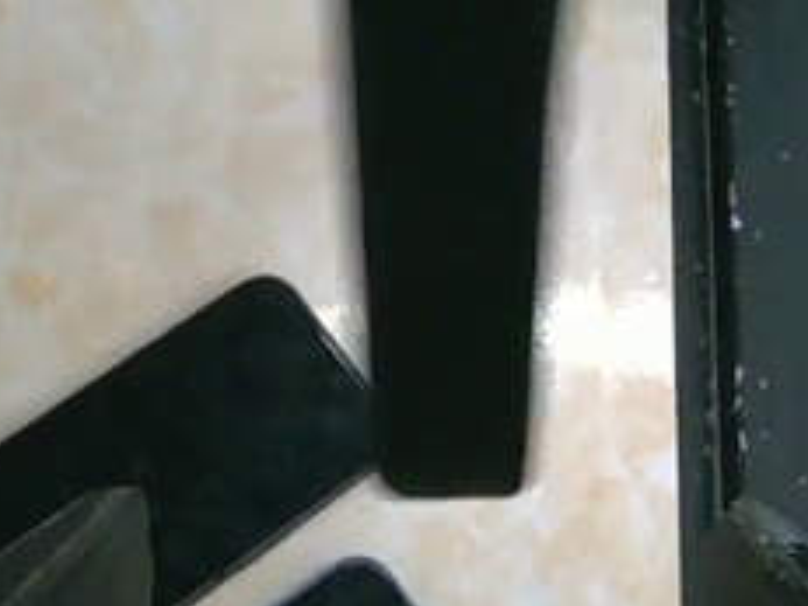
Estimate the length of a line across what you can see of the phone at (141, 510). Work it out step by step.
Real span ≈ 6.9 cm
Endpoints: (67, 397), (196, 593)
Span in pixels = √((196 - 67)² + (593 - 397)²) = 235 px
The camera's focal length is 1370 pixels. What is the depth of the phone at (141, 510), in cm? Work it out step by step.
Depth = focal length · real span / span in pixels = 1370 · 6.9 / 235 = 40.2 cm
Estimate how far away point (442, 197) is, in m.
0.079
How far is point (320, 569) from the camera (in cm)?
41.0
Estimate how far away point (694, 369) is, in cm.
45.6
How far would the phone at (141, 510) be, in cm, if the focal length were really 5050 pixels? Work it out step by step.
Depth = focal length · real span / span in pixels = 5050 · 6.9 / 235 = 148.3 cm
